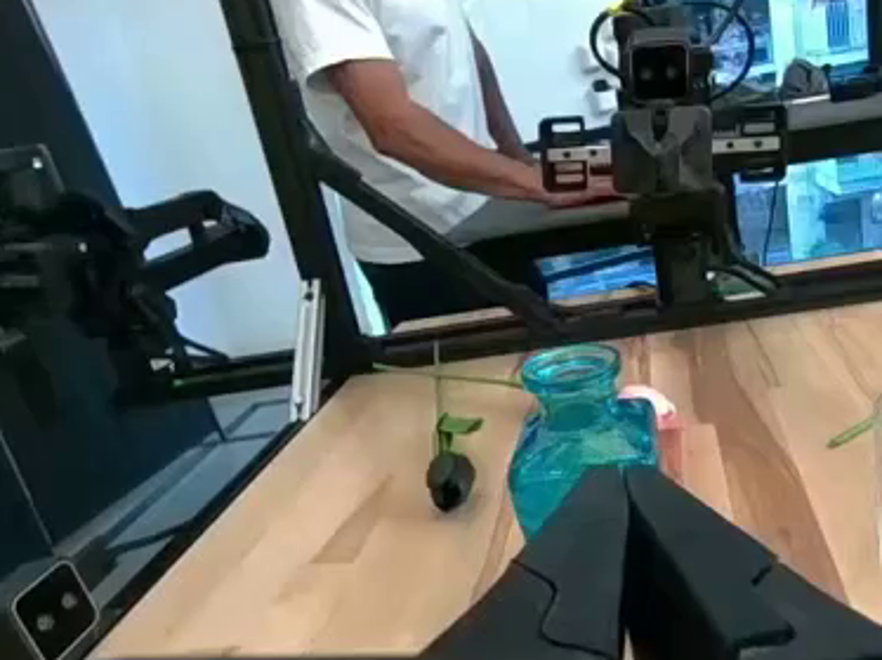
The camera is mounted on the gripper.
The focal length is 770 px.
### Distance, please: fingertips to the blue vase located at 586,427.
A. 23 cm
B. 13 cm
A

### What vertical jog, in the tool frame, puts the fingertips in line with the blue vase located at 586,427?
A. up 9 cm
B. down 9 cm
B

